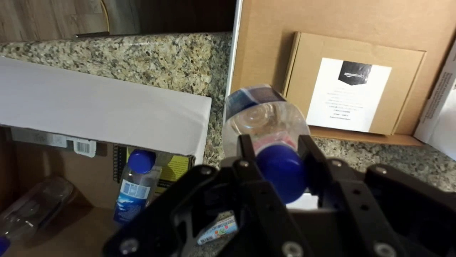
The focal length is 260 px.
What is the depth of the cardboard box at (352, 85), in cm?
48.4
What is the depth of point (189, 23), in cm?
127.7
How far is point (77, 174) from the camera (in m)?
0.569
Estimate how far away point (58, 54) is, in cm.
47.9
